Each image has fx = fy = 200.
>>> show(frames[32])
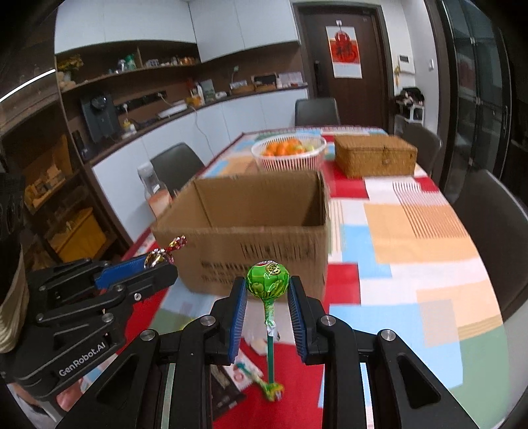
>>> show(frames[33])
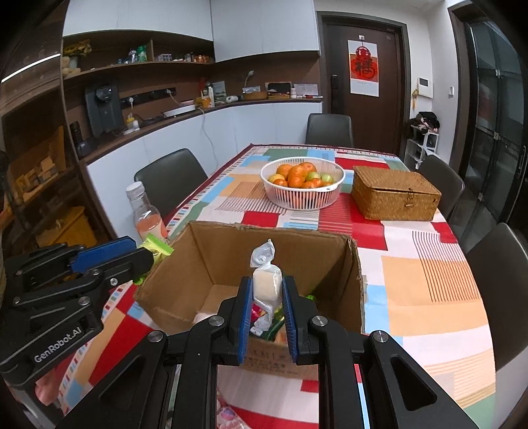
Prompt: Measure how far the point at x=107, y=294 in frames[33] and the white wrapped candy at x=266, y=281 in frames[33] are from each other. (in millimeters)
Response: The estimated distance from the white wrapped candy at x=266, y=281 in frames[33] to the point at x=107, y=294 in frames[33] is 91 millimetres.

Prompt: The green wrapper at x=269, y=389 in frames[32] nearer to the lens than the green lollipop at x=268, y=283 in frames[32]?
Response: no

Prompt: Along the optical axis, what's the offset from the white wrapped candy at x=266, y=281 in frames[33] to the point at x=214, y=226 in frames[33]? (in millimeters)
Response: Relative to the white wrapped candy at x=266, y=281 in frames[33], the point at x=214, y=226 in frames[33] is further back by 164 millimetres.

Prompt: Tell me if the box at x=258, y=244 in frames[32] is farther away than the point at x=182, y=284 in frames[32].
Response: no

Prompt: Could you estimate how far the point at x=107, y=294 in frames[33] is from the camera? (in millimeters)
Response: The distance from the camera to the point at x=107, y=294 in frames[33] is 75 millimetres.

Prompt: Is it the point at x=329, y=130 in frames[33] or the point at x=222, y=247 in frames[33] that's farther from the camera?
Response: In terms of distance to the camera, between the point at x=329, y=130 in frames[33] and the point at x=222, y=247 in frames[33] the larger belongs to the point at x=329, y=130 in frames[33].

